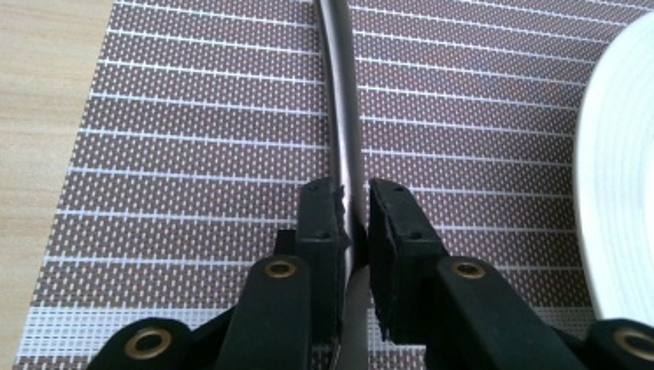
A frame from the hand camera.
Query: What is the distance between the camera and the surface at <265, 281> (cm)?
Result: 6.5 centimetres
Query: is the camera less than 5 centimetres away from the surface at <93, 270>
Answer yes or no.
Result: no
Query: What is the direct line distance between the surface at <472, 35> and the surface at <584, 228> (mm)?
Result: 100 millimetres
